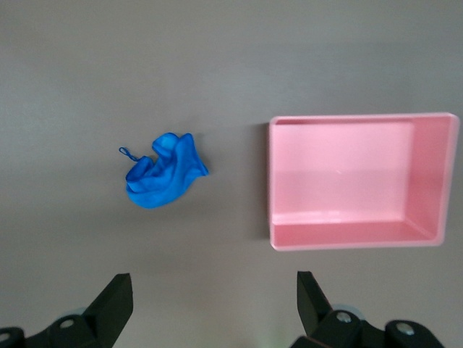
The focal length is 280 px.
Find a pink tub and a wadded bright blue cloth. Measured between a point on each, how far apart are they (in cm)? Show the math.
Pink tub: pixel (357, 181), depth ≈ 59.7 cm
Wadded bright blue cloth: pixel (156, 183), depth ≈ 57.0 cm
Offset across the image ≈ 42.2 cm
Depth offset = 59.7 - 57.0 = 2.7 cm
Total distance = sqrt(offset across the image^2 + depth offset^2) = sqrt(42.2^2 + 2.7^2) = 42.3 cm
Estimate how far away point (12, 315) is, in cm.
65.6
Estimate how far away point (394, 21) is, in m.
0.533
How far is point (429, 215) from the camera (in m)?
0.550
